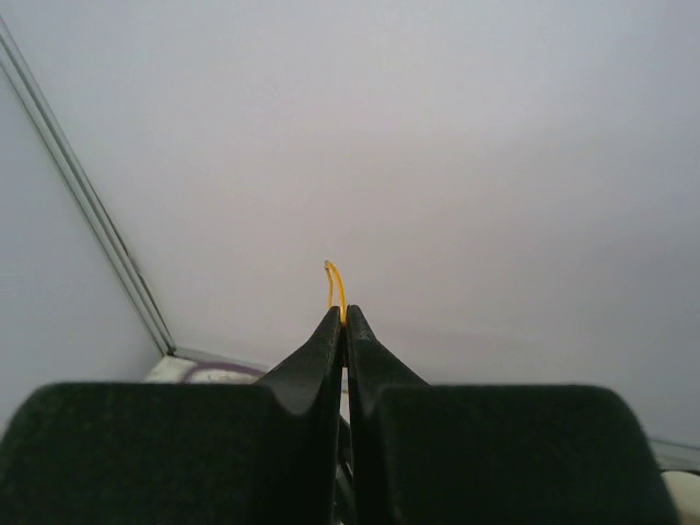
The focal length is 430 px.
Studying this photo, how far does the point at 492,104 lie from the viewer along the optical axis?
47.9 cm

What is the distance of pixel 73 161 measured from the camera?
2.568 feet

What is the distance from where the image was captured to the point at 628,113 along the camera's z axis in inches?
17.24

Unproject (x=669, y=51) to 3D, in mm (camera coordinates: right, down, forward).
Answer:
(298, -200, 399)

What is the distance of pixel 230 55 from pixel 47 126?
0.42 m

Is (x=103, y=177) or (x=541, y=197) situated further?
(x=103, y=177)

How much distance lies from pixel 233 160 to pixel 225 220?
122 mm

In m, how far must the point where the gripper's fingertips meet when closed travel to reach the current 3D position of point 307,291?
0.62

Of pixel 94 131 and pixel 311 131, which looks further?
pixel 94 131

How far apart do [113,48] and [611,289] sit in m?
0.77

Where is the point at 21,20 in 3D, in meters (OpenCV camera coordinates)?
(-0.503, -0.372, 0.649)

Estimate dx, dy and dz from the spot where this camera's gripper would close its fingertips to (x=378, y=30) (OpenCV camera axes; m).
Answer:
(0.035, -0.279, 0.326)

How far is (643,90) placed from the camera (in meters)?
0.42

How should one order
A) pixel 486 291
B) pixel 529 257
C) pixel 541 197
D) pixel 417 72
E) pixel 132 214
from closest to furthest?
1. pixel 417 72
2. pixel 541 197
3. pixel 529 257
4. pixel 486 291
5. pixel 132 214

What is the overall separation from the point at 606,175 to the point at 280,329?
2.014ft

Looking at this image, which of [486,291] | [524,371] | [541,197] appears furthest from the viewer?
[524,371]

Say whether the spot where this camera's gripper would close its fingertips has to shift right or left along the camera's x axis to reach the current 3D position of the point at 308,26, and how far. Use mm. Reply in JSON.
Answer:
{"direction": "left", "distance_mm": 45}

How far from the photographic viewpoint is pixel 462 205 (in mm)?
564

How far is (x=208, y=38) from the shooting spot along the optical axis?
1.815 feet

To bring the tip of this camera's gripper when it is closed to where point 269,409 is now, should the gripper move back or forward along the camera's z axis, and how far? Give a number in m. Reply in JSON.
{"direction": "back", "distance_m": 0.113}

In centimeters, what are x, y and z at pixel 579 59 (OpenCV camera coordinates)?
(22.8, -20.6, 42.7)

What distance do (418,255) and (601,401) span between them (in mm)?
607

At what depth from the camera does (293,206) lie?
664 millimetres

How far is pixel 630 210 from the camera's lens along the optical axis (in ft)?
1.62

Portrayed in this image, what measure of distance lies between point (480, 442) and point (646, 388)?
75.2 cm

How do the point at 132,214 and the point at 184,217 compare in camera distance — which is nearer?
the point at 184,217

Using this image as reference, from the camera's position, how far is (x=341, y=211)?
0.64m
